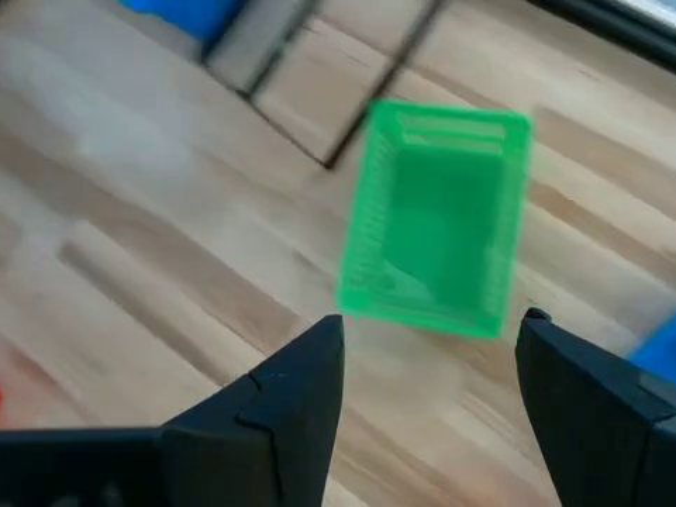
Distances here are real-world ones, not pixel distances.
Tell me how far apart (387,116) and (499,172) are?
9.9cm

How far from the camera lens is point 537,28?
356 mm

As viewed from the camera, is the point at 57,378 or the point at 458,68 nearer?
the point at 458,68

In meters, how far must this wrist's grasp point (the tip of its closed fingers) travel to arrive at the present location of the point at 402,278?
0.259

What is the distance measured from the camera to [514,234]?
0.947ft

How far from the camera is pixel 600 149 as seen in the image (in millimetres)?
333

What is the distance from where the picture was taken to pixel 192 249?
421 millimetres

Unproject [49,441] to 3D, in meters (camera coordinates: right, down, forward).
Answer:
(-0.022, 0.014, 0.037)

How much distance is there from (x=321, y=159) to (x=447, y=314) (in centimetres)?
16.8

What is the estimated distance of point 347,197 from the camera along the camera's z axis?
1.269 ft

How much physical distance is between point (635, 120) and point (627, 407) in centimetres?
35.1

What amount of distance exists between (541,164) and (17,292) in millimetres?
490

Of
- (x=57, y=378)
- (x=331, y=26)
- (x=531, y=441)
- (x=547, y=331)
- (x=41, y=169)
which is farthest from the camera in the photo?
(x=41, y=169)

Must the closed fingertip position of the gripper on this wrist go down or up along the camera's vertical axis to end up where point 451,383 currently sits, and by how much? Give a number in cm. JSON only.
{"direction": "down", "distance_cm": 8.2}

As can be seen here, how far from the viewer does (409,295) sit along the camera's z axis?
0.361m

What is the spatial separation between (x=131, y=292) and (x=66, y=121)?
187mm

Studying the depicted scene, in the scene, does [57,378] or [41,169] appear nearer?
[57,378]

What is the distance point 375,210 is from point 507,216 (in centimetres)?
9.9

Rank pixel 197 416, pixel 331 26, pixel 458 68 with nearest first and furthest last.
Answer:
pixel 197 416 < pixel 458 68 < pixel 331 26

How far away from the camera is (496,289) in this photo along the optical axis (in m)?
0.321

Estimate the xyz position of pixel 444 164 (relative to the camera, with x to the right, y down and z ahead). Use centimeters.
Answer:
(8.7, -7.2, 36.3)

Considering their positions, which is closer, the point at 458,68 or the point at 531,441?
the point at 531,441

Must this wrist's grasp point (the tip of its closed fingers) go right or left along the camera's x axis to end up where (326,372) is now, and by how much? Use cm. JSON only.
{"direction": "left", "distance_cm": 2.5}

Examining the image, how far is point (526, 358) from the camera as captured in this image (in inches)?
3.68

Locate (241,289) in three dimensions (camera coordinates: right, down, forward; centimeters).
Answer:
(-8.1, 3.1, 40.3)

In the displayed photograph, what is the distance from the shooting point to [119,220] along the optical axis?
0.446m

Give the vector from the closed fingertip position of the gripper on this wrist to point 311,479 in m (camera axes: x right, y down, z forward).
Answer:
(-0.028, 0.020, -0.029)
